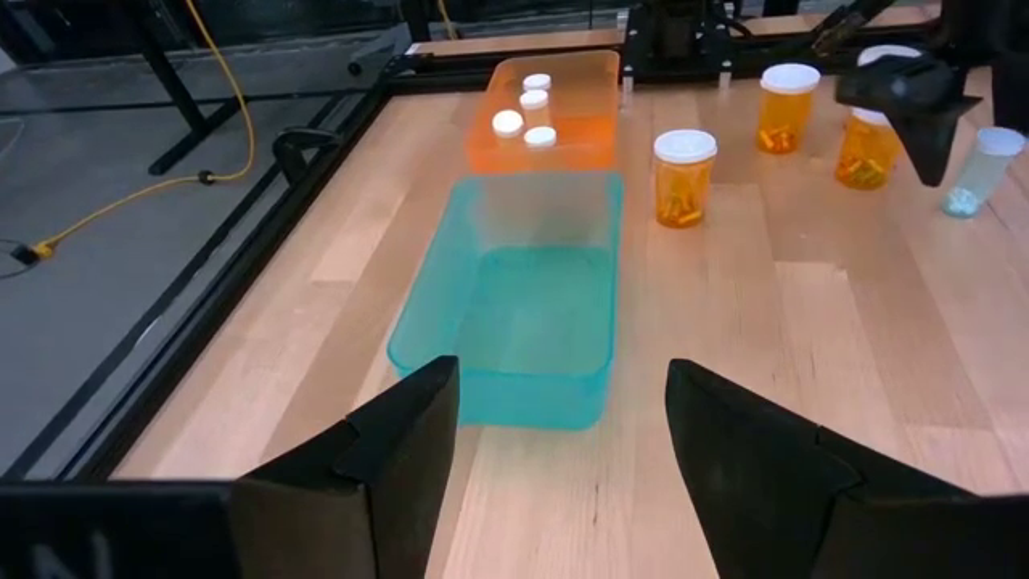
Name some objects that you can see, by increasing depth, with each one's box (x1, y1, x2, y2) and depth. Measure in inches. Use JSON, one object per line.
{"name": "orange pill bottle", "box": [654, 130, 717, 228], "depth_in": 14.9}
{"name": "white bottle cap", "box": [654, 129, 717, 164], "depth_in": 15.4}
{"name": "teal plastic bin", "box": [387, 172, 624, 429], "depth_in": 16.3}
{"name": "white bottle cap", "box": [524, 127, 556, 150], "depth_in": 17.2}
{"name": "white bottle cap", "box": [760, 63, 822, 95], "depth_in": 17.6}
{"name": "orange pill bottle", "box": [757, 63, 822, 154], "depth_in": 17.6}
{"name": "white bottle cap", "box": [492, 109, 524, 138], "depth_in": 17.9}
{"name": "orange pill bottle", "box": [519, 90, 551, 129], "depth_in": 19.0}
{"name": "white bottle cap", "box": [519, 90, 548, 109], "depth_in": 19.1}
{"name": "white bottle cap", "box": [523, 74, 551, 92], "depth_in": 20.0}
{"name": "orange plastic bin", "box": [465, 50, 619, 174], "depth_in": 20.8}

